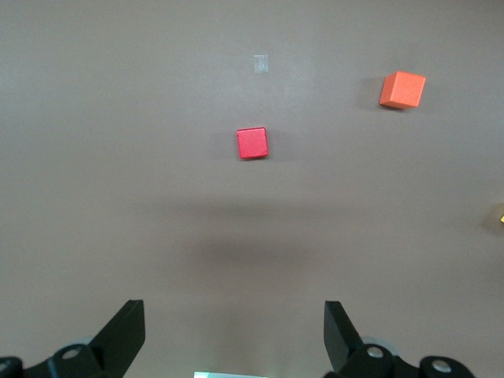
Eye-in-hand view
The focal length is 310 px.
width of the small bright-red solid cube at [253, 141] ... 1.9 inches.
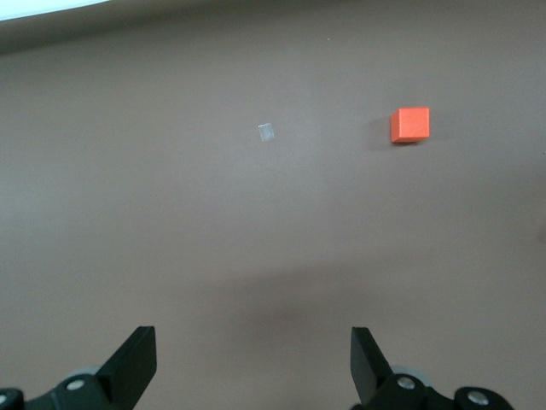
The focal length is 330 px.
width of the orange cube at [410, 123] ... 2.3 inches.
